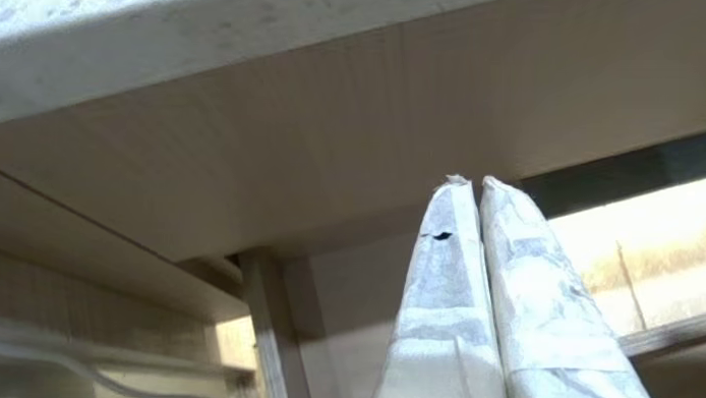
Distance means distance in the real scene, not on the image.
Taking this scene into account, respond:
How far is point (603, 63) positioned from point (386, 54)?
0.138 meters

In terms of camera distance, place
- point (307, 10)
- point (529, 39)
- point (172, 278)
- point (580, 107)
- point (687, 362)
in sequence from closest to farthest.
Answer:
point (307, 10), point (529, 39), point (580, 107), point (172, 278), point (687, 362)

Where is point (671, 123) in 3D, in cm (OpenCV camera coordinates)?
(24.4, -5.8, 49.2)

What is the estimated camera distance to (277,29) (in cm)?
20.9

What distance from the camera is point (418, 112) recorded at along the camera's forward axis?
0.363 metres

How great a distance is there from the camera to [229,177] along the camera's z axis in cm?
38.6

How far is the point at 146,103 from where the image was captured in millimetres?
287

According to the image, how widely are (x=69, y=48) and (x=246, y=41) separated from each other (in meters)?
0.049

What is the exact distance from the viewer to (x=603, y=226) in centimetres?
74.0

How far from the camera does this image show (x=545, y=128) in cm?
43.9

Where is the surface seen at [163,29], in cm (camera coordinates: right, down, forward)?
(-5.4, -4.8, 19.7)

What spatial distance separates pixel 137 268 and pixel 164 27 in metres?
0.329

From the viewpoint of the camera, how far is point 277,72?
287mm

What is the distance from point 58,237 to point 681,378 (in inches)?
23.98

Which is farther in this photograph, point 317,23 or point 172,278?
point 172,278

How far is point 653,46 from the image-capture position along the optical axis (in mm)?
345

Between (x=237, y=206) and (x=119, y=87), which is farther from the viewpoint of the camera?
(x=237, y=206)

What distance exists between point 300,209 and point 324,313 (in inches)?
10.01

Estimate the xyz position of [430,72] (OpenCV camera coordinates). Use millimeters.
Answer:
(37, -61, 321)

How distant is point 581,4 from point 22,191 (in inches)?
10.93

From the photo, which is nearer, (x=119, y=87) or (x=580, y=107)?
(x=119, y=87)

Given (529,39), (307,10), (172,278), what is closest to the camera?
(307,10)

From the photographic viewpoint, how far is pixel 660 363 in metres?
0.674
